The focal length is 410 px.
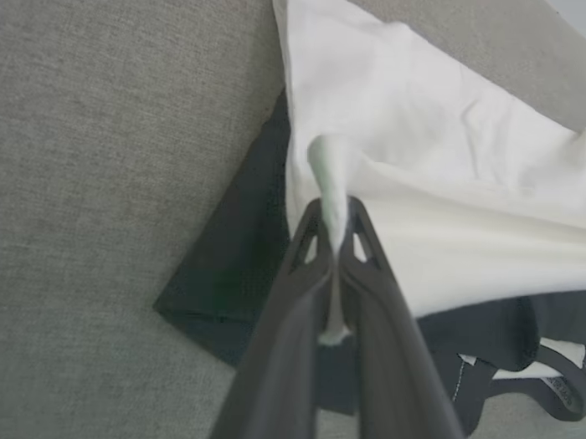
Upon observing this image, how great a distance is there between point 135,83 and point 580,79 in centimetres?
45.8

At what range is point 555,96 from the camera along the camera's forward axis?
0.356 m

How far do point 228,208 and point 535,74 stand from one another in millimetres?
327

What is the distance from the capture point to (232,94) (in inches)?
6.99

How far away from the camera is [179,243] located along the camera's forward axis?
163 millimetres

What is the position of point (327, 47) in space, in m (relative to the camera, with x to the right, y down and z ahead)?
(0.017, -0.084, 0.191)

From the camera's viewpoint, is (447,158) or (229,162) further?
(447,158)

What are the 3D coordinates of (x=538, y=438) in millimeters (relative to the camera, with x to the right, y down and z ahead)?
(173, 156, 287)

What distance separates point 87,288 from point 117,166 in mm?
45

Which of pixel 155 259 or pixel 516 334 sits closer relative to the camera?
pixel 155 259

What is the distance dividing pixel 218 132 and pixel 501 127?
0.203 meters

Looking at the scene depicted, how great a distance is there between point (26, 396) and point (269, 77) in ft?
0.506

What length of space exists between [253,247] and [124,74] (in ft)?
0.276

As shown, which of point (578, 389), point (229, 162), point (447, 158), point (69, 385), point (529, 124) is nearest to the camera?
point (69, 385)

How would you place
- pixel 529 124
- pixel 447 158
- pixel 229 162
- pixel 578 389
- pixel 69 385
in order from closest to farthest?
pixel 69 385
pixel 229 162
pixel 447 158
pixel 578 389
pixel 529 124

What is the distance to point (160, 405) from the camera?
0.529ft

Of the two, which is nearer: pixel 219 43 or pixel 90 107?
pixel 90 107

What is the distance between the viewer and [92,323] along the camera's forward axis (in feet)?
0.489

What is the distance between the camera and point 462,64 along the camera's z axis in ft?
0.869

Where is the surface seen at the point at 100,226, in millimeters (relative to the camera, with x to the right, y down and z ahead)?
(-69, 2, 150)

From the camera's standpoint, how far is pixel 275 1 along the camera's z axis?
19.4 cm

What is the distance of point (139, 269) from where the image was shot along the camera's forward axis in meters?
0.156

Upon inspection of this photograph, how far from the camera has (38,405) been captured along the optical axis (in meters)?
0.142
